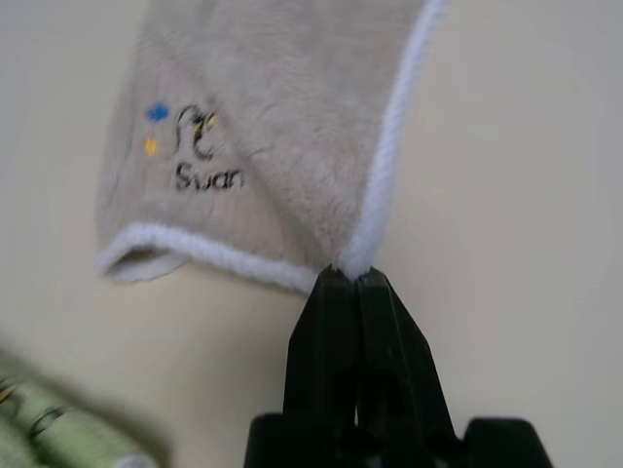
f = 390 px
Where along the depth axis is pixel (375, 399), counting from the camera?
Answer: Approximately 75 millimeters.
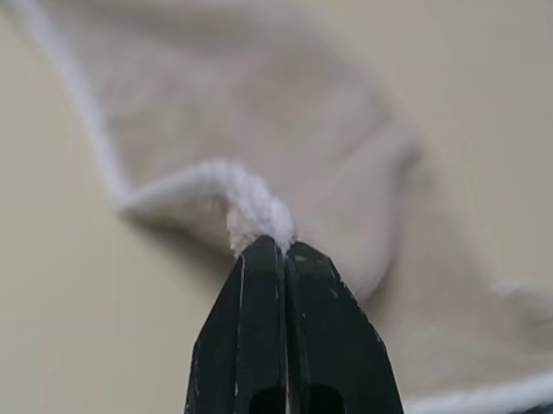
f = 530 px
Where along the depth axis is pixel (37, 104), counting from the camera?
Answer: Approximately 267 millimeters.
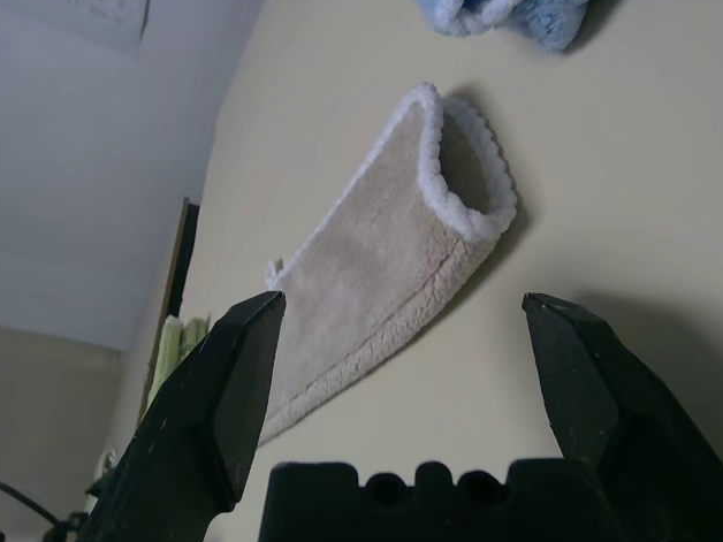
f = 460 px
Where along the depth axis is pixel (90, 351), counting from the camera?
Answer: Approximately 2171 millimeters.
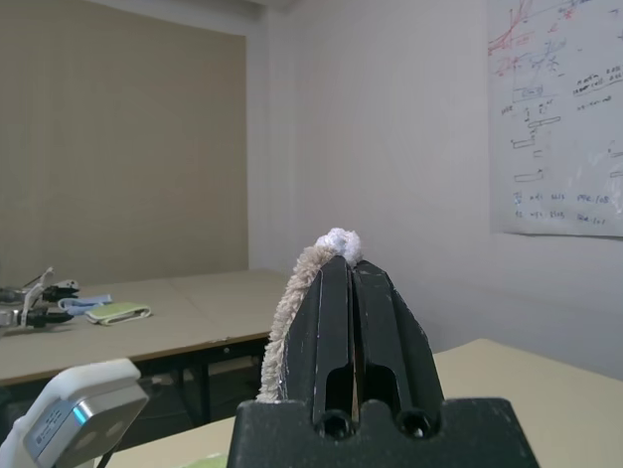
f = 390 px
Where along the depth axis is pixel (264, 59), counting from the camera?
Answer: Approximately 2454 millimeters.
